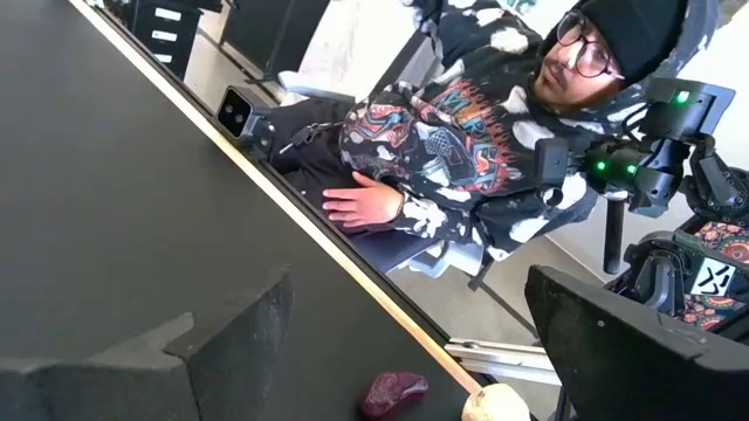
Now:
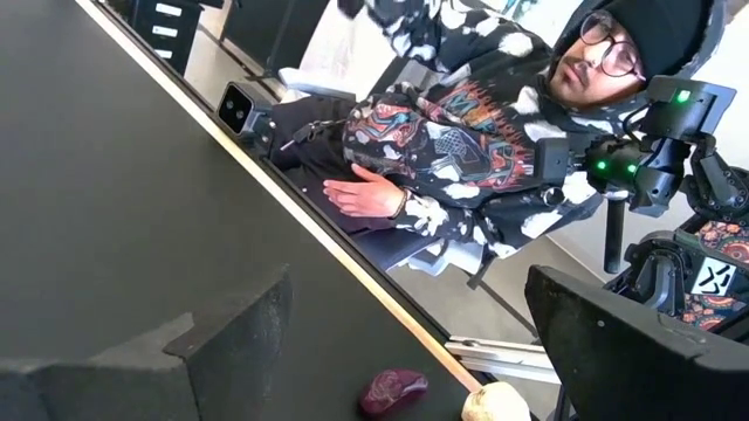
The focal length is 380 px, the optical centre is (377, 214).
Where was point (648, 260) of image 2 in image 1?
[648, 260]
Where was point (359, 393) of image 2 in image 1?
[359, 395]
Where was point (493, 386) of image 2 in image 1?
[493, 388]
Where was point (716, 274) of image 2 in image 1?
[716, 274]
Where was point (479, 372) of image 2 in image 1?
[479, 374]
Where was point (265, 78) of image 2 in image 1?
[264, 82]
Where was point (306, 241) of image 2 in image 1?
[305, 244]
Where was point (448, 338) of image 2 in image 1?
[448, 340]
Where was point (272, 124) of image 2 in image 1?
[271, 127]
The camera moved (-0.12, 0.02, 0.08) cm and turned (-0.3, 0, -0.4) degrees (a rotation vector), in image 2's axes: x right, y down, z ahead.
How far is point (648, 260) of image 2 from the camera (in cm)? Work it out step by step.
Same point in image 1: (648, 260)
Lens distortion: small
Corrected for the turn = (648, 260) rotated by (0.3, 0, 0.4) degrees = (648, 260)
Shift in x = 648 - 648 = 0 px, too small to triangulate
Depth ≈ 42.3 cm
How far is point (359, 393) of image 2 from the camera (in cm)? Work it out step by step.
Same point in image 1: (359, 395)
Lens distortion: small
Corrected for the turn = (359, 395) rotated by (0.3, 0, 0.4) degrees = (358, 392)
Shift in x = 358 - 359 = -1 px, too small to triangulate
Depth ≈ 25.8 cm
